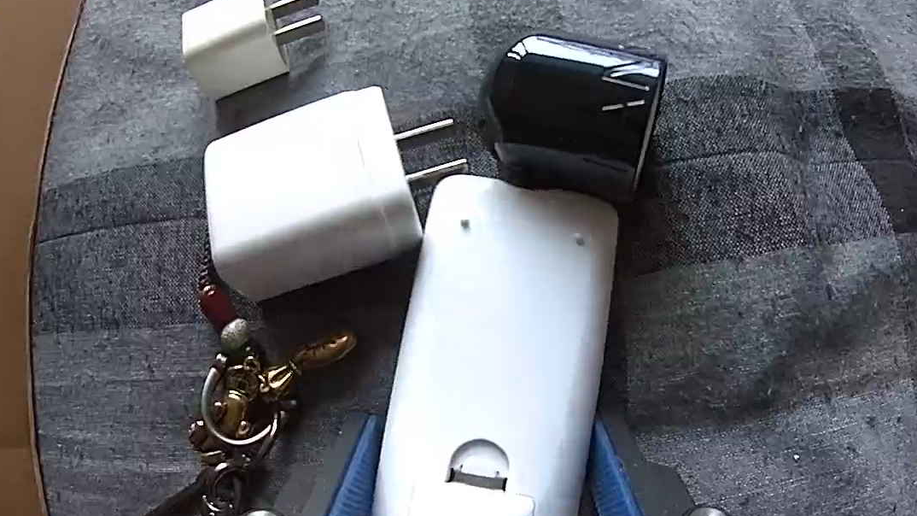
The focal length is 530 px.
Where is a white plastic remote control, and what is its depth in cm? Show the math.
Location: (501, 350)
Endpoints: (384, 439), (583, 473)
Span in pixels = √((583 − 384)² + (473 − 439)²) = 202 px
Actual span ≈ 4.3 cm
Distance from the camera = focal length × actual span / span in pixels = 530 × 4.3 / 202 = 11.3 cm
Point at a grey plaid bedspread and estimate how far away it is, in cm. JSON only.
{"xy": [885, 312], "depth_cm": 11.8}
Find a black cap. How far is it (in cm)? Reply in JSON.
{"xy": [568, 111], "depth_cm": 10.6}
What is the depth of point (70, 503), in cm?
11.4
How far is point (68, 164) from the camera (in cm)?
14.1
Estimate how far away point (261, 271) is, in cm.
11.6
